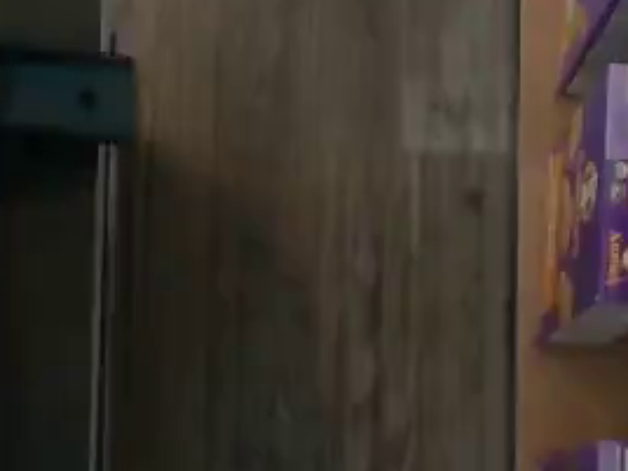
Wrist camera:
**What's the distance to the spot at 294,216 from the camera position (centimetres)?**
Estimated at 106.1 cm.

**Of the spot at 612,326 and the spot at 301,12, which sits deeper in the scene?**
The spot at 301,12, it's more distant.

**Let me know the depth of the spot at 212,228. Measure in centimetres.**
105.8 cm or so.

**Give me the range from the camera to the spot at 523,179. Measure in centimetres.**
Depth: 100.9 cm.

